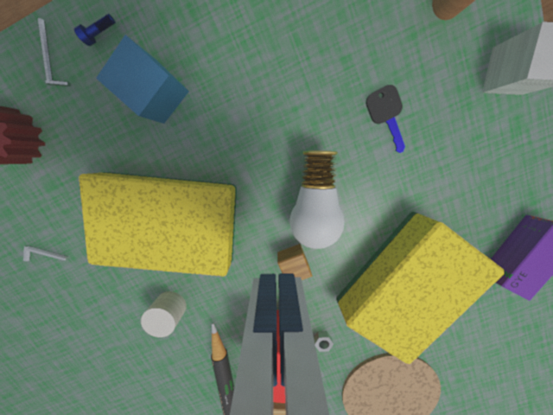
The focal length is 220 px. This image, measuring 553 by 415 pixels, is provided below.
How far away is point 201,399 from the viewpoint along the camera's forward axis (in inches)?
9.26

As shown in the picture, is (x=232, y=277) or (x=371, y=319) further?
(x=232, y=277)

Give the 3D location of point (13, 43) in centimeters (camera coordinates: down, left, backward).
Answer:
(-12.2, 19.5, -16.0)

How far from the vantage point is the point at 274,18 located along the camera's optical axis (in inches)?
6.13

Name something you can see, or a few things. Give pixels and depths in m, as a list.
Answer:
- block [294,262]: 0.174 m
- sponge [158,222]: 0.163 m
- nut [323,344]: 0.215 m
- key [387,111]: 0.167 m
- cube [142,82]: 0.136 m
- bulb [317,203]: 0.150 m

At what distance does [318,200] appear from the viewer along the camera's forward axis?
150 millimetres

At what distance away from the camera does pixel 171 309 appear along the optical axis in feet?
0.615

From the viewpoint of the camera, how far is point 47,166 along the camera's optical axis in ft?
0.590

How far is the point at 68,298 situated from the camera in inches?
8.18

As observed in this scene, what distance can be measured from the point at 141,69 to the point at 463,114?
0.235m

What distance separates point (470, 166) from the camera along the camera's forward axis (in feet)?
0.587

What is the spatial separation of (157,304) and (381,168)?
0.735 ft

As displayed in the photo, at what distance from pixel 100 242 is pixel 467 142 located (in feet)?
0.990

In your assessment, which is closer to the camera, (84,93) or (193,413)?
(84,93)

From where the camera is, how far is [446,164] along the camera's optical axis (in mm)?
179

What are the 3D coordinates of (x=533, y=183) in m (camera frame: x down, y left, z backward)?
(-0.020, -0.217, -0.182)

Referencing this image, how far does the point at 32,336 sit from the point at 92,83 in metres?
0.255

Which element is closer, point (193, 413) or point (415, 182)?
point (415, 182)
